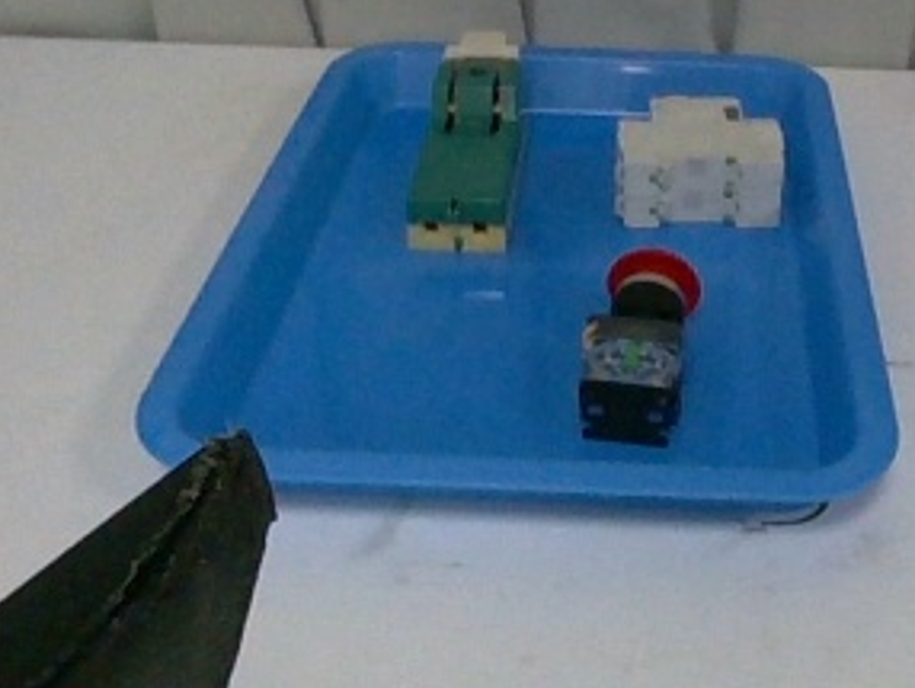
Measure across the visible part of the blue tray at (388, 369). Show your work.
True size ~ 26.0 cm
Edge pixels: (219, 260), (868, 289)
Size in pixels = sqrt((868 - 219)**2 + (289 - 260)**2) = 650 px
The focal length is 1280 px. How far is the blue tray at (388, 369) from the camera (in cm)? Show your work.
Distance = focal length * true size / size in pixels = 1280 * 26.0 / 650 = 51.2 cm
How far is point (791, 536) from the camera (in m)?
0.44
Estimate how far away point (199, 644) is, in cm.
8.8
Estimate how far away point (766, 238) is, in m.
0.59
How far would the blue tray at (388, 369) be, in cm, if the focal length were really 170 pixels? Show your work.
Distance = focal length * true size / size in pixels = 170 * 26.0 / 650 = 6.8 cm
